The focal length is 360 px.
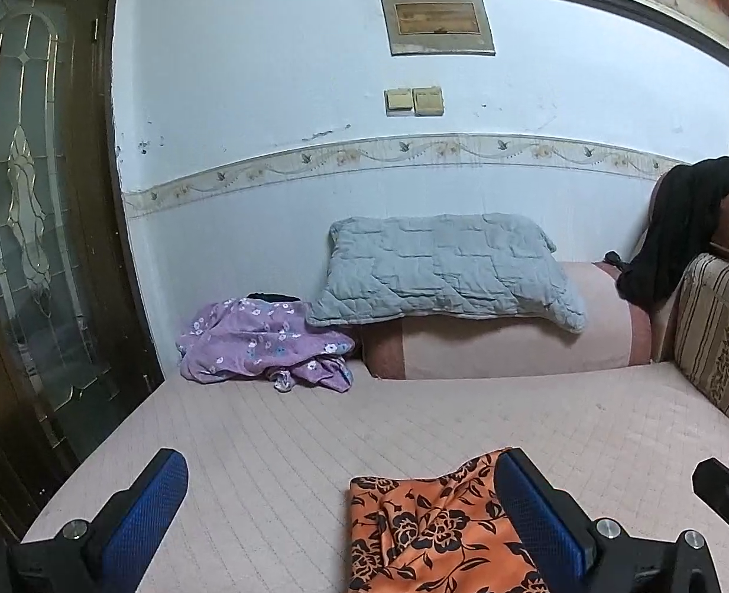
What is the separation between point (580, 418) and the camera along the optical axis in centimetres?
58.7

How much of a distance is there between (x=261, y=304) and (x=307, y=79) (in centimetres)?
71.5

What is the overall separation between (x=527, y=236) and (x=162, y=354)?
1250 millimetres

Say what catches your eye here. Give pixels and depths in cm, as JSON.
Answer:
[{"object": "orange flowered cloth", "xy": [443, 552], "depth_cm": 32.0}, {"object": "pink mattress", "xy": [279, 448], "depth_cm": 56.0}]

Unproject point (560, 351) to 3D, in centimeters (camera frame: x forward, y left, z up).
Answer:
(77.6, -47.2, -11.5)

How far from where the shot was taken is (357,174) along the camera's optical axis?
1.039m

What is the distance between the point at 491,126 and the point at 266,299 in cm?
87.7

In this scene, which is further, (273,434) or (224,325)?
(224,325)

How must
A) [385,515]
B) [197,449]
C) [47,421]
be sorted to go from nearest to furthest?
1. [385,515]
2. [197,449]
3. [47,421]

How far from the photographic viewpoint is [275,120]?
3.338 ft

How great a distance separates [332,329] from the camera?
2.634 ft

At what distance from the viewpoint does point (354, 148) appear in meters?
1.021

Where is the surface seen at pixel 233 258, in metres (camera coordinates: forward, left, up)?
(1.141, 0.424, 0.133)

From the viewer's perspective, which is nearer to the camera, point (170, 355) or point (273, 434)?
point (273, 434)

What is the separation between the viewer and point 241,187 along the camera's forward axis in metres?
1.078

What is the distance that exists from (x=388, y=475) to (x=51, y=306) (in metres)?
0.979

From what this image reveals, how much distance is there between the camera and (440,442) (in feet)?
1.852

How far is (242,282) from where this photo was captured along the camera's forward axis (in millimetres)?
1162
